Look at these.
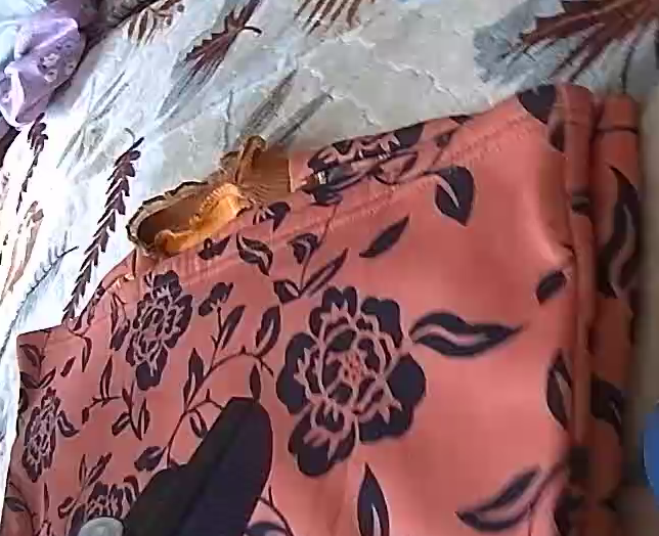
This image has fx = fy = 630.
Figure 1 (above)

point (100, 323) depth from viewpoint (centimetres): 44
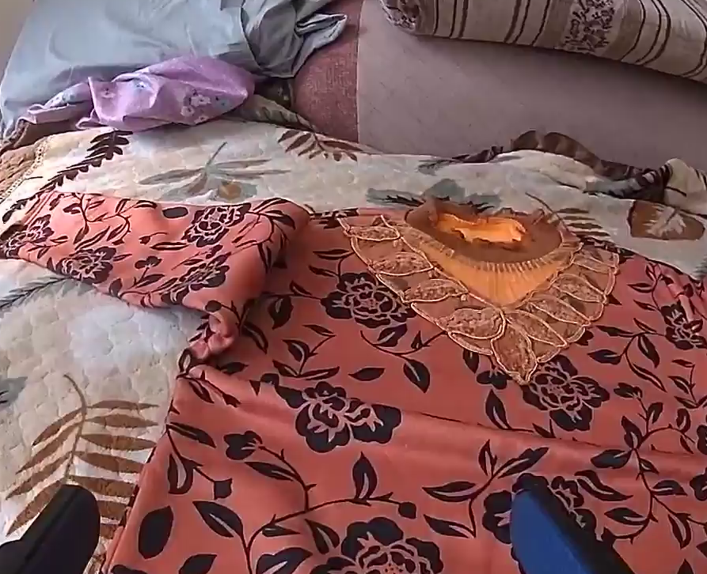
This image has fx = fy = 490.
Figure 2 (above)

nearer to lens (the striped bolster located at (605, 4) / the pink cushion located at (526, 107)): striped bolster
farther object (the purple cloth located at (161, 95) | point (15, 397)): purple cloth located at (161, 95)
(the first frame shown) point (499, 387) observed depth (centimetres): 18
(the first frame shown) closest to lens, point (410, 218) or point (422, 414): point (422, 414)
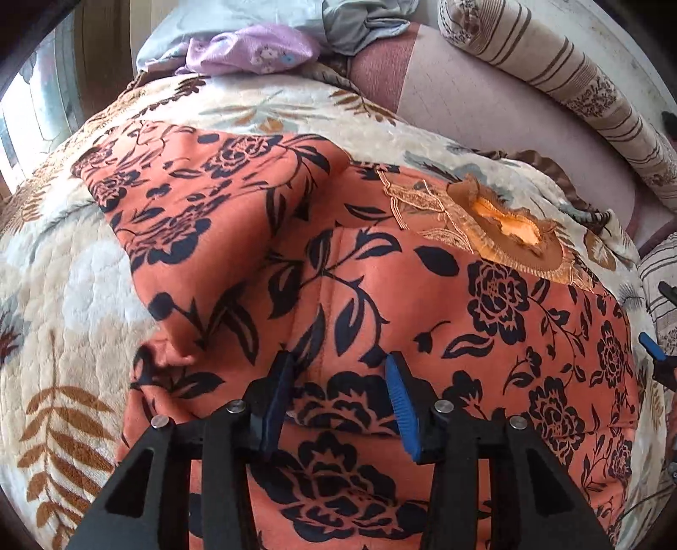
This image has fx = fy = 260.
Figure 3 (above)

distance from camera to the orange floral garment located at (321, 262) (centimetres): 15
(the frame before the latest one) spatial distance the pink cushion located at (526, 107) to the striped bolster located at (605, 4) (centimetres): 20
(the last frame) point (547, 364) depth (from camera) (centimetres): 14
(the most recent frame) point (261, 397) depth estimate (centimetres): 8
